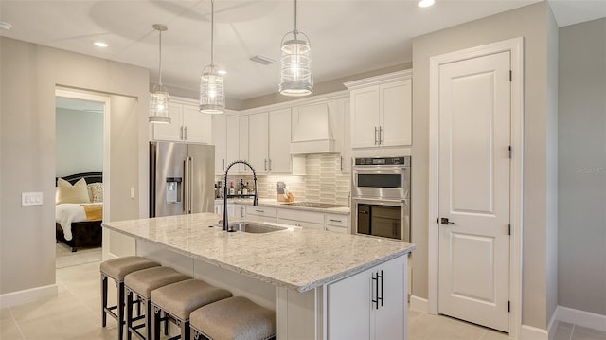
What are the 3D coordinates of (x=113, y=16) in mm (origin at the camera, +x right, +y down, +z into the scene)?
(-1621, -1309, 2922)

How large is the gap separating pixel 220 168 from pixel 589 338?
4.91 metres

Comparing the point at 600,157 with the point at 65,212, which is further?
the point at 65,212

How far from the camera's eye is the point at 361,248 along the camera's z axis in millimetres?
1977

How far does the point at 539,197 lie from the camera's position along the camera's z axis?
2646 millimetres

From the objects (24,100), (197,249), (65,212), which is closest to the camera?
(197,249)

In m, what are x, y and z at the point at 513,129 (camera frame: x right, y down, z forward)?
(1.68, -0.33, 2.73)

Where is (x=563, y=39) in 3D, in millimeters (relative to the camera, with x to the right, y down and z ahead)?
(2371, -1188, 3111)

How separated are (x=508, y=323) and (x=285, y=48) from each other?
2.74 metres

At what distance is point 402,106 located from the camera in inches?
142

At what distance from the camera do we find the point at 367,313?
1.75 m

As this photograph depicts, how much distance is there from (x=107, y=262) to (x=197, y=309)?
1.36 metres

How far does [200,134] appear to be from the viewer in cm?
522

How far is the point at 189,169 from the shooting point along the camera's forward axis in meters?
4.68

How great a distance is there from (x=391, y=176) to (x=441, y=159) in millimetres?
614

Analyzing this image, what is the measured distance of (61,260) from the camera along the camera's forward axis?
16.7ft

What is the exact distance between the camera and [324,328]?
1.50m

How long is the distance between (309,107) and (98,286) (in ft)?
11.4

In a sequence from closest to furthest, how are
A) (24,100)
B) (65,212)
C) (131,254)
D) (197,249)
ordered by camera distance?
(197,249), (24,100), (131,254), (65,212)

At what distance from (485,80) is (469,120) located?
0.35m

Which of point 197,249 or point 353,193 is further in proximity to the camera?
point 353,193

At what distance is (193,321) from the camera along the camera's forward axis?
179cm

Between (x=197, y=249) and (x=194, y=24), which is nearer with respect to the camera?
(x=197, y=249)
